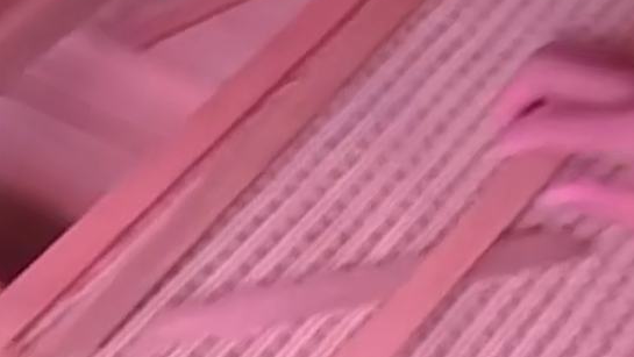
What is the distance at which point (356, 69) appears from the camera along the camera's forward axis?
0.570 meters

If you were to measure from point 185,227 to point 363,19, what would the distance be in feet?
0.587

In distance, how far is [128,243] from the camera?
1.649ft

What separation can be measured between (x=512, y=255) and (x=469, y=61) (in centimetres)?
13.1

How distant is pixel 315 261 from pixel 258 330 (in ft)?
0.166

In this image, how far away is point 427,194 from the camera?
0.534 meters

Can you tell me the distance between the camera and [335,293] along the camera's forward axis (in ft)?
1.650

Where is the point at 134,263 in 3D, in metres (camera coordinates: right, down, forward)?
(-0.100, 0.047, 0.499)

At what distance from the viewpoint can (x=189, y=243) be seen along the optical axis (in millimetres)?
505

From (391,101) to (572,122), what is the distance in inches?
5.21

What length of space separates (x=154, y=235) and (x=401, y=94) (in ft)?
0.571

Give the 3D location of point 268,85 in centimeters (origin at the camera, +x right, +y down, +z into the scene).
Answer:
(-2.9, -5.6, 55.3)

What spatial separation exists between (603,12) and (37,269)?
38.2 centimetres

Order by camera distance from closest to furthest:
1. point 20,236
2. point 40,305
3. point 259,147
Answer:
point 40,305
point 259,147
point 20,236

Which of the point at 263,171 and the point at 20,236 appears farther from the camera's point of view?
the point at 20,236

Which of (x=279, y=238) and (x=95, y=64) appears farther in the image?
(x=95, y=64)

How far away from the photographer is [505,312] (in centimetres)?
51.0

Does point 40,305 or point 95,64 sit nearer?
point 40,305

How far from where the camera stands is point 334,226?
0.522 metres

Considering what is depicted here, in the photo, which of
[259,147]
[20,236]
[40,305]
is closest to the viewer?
[40,305]

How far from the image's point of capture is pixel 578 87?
1.553ft

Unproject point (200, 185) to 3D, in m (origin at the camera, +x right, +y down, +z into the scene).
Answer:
(-0.065, 0.004, 0.515)

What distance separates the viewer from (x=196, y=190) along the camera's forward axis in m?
0.514
